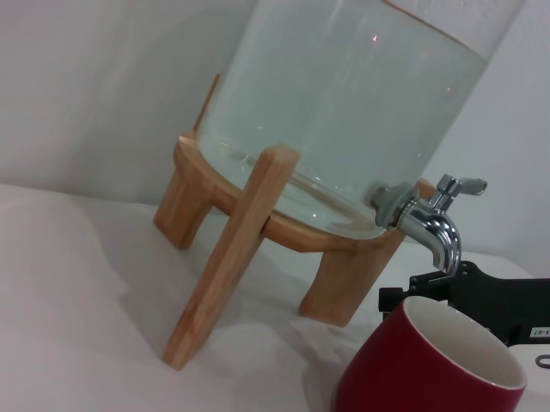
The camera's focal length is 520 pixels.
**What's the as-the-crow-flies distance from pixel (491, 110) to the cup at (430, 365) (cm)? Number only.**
45.8

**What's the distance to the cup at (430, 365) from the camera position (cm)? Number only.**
25.3

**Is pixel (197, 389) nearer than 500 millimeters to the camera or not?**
yes

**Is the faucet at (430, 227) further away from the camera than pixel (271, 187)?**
yes

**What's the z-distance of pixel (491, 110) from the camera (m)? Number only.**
0.625

